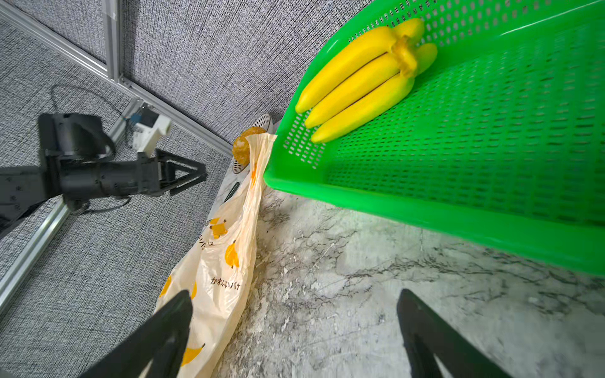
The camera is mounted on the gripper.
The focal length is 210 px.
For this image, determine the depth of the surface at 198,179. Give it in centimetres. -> Roughly 39.7 cm.
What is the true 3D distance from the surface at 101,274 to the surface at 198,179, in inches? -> Roughly 22.7 in.
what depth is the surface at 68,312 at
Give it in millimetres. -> Roughly 611 mm.
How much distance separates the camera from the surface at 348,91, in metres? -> Roughly 0.302 m.
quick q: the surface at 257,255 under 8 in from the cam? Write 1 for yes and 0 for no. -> 0
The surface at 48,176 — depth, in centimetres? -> Roughly 29.7 cm.
